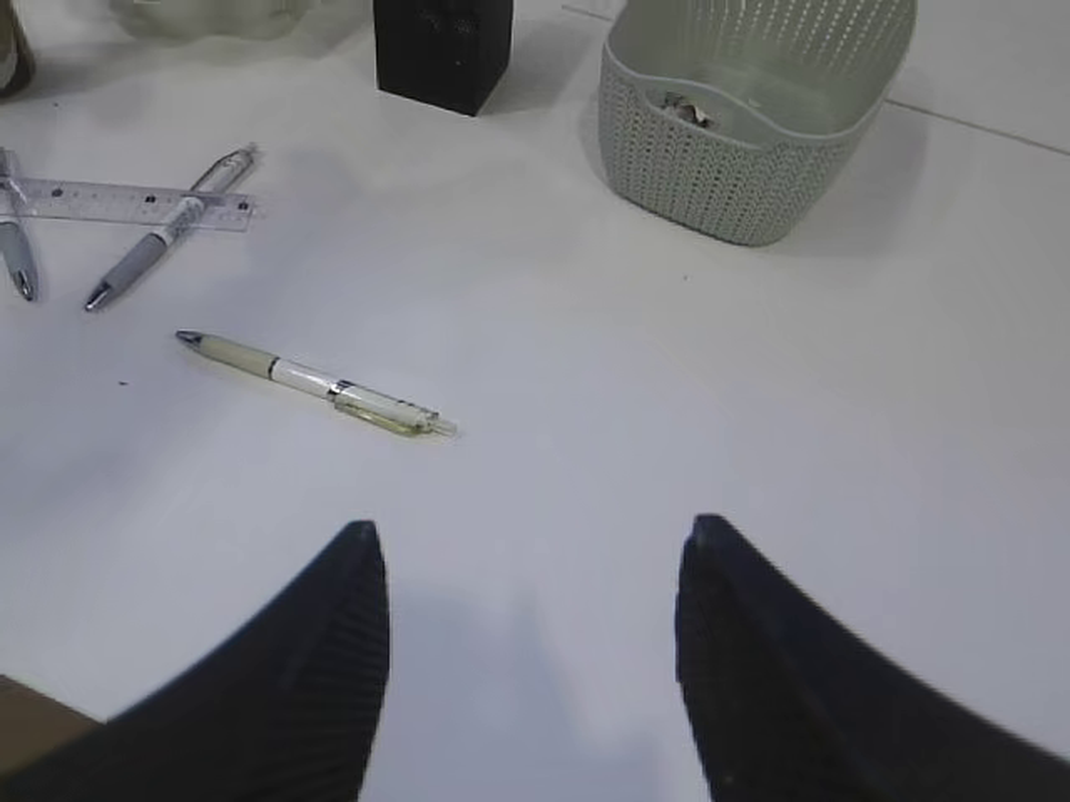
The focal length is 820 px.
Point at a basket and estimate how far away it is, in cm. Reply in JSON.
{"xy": [738, 104], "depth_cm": 42.2}
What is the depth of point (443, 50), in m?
0.525
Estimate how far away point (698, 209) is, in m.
0.485
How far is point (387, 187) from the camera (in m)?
0.504
